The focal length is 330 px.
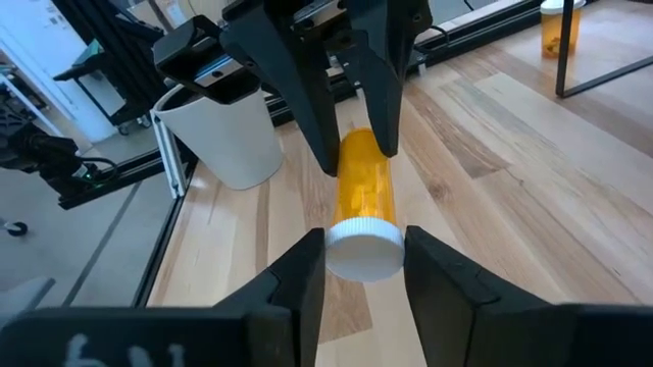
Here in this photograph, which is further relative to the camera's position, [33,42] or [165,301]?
[33,42]

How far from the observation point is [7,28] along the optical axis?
10.741ft

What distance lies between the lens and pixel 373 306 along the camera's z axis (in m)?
0.261

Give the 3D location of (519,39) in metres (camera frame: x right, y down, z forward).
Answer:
(0.306, -0.233, 0.519)

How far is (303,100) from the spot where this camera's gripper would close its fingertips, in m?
0.066

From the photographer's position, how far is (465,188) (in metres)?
0.322

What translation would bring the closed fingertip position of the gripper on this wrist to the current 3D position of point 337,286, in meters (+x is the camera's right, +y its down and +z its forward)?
(-0.003, 0.071, 0.177)

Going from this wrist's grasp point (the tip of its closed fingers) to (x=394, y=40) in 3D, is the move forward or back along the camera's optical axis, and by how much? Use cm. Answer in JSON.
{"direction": "forward", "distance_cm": 2.6}

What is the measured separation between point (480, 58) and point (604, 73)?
0.577ft

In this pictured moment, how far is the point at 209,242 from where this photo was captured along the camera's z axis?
1.311 feet

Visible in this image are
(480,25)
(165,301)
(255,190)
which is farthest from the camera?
(480,25)

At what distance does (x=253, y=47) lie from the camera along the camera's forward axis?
14.9 cm

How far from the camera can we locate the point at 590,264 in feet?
0.743

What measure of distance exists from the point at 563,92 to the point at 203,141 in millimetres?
430

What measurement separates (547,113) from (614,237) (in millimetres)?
177

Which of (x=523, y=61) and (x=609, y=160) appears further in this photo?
(x=523, y=61)

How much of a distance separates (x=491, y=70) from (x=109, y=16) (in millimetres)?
557

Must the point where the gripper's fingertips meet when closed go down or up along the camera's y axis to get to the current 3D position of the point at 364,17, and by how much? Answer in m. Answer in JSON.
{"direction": "up", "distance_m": 0.086}

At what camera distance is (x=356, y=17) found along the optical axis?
13.4 cm

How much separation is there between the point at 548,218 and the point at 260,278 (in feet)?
0.903

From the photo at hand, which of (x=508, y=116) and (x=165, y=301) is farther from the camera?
(x=508, y=116)

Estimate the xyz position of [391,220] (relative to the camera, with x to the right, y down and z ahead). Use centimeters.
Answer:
(2.1, 1.2, 11.0)

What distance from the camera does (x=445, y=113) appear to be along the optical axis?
1.423 ft

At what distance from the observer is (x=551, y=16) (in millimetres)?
410

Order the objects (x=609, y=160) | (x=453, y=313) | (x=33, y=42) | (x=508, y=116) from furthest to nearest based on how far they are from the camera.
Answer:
(x=33, y=42) → (x=508, y=116) → (x=609, y=160) → (x=453, y=313)

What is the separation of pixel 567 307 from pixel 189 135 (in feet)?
1.374

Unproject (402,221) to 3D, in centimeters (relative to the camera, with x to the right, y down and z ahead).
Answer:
(7.1, 3.6, 31.7)
